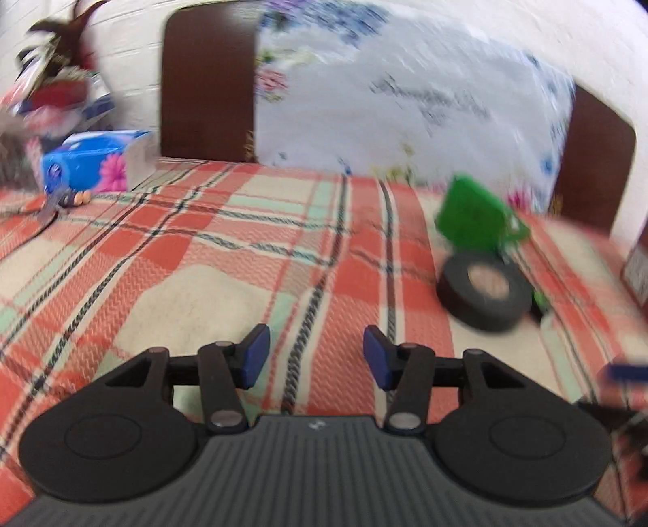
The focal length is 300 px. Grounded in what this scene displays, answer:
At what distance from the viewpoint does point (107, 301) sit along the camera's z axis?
0.520ft

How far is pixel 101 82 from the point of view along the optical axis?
350 millimetres

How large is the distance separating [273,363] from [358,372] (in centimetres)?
4.4

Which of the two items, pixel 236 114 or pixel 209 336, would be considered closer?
pixel 209 336

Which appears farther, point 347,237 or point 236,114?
point 236,114

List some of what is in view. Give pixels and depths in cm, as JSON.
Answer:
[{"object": "blue tissue box", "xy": [93, 162], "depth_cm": 26.0}]

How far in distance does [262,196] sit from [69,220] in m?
0.212

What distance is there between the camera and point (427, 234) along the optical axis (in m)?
0.271

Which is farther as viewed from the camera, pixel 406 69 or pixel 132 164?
pixel 406 69

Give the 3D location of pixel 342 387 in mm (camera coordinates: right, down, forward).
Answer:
(14, 62, 139)

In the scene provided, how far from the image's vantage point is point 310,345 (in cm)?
15.8

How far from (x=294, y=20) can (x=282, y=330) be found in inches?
14.97

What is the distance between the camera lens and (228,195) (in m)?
0.300

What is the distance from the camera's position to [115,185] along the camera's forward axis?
28.0 centimetres

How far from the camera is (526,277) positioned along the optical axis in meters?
0.233

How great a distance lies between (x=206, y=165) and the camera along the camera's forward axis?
15.22 inches

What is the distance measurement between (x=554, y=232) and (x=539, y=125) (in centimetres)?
16.1

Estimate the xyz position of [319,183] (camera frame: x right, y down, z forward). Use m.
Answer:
(0.006, -0.093, 0.352)
